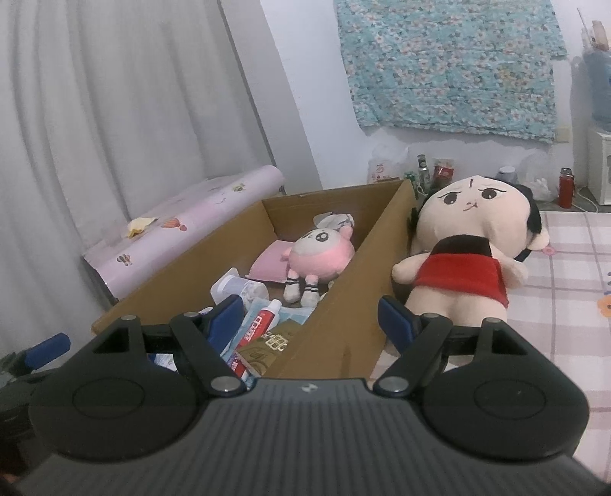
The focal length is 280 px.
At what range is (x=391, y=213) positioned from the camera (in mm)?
311

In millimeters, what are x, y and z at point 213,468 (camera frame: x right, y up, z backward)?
(-16, -37, -34)

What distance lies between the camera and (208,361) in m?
0.065

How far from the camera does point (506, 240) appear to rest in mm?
236

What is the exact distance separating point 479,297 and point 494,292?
0.016 metres

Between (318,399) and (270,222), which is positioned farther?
(270,222)

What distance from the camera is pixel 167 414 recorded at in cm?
4.5

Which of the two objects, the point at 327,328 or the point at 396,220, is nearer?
the point at 327,328

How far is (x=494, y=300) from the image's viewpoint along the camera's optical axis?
0.206 metres

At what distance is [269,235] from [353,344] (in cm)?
38.4

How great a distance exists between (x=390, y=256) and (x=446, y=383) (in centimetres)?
24.9

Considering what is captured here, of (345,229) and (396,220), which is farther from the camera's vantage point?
(345,229)

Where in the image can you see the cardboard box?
[339, 305]

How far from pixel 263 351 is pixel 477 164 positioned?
6.008 ft

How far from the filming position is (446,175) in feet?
5.674

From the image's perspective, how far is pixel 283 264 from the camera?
47.4 cm

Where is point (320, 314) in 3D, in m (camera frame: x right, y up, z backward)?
(0.007, -0.050, -0.185)

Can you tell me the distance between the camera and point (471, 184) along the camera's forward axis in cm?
28.6
